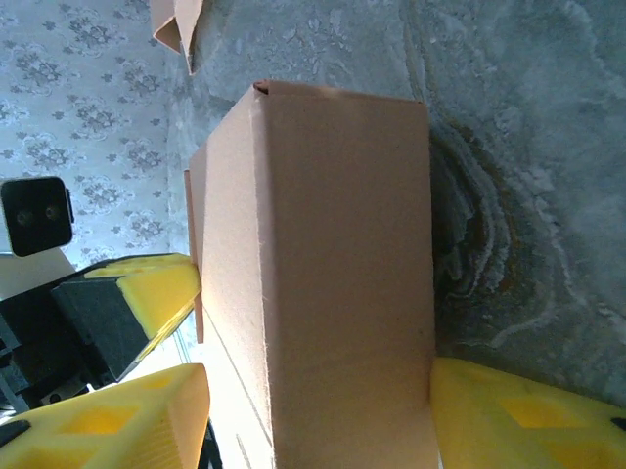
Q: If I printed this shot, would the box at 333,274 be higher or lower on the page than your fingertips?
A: Higher
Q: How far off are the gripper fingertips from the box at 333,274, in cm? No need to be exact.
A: Around 3 centimetres
